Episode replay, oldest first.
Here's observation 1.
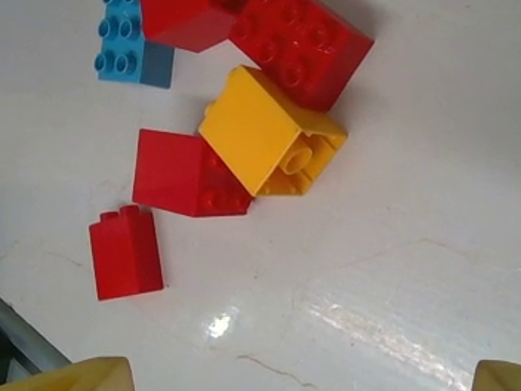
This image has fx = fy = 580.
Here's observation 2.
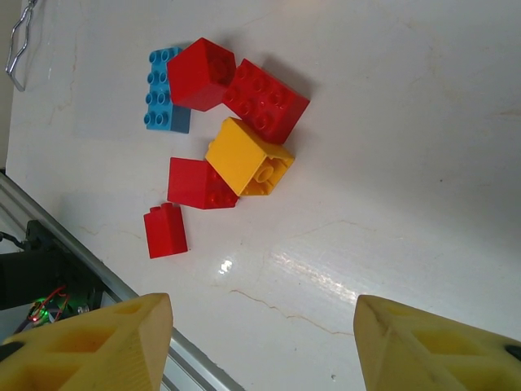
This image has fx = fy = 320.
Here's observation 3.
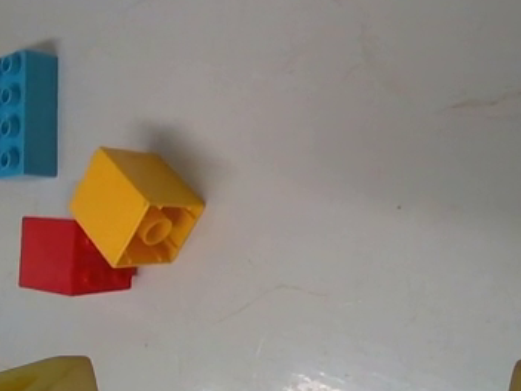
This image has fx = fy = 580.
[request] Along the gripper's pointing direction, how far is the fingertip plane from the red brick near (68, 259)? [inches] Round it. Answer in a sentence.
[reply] The along-axis distance from the fingertips to the red brick near (68, 259) works out to 5 inches.
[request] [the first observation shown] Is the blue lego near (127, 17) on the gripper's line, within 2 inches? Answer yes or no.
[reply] No.
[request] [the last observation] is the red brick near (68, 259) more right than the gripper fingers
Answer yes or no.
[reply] No.
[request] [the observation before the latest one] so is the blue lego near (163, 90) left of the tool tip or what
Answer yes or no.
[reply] Yes.
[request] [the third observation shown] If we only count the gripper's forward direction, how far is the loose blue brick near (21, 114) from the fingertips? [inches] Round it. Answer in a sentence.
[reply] Measured along the approach axis, the fingertips are short of the loose blue brick near (21, 114) by 8 inches.
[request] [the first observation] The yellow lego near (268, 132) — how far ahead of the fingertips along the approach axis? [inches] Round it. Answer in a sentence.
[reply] The yellow lego near (268, 132) lies ahead of the gripper tips, along the gripper axis, by 5 inches.
